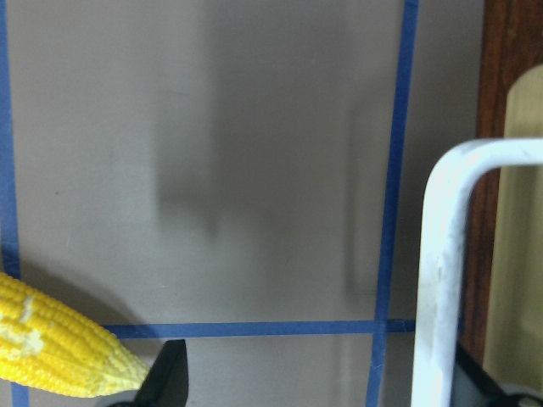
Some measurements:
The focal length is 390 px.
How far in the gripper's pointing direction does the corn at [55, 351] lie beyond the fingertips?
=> around 5 cm
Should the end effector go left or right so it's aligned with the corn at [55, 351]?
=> left
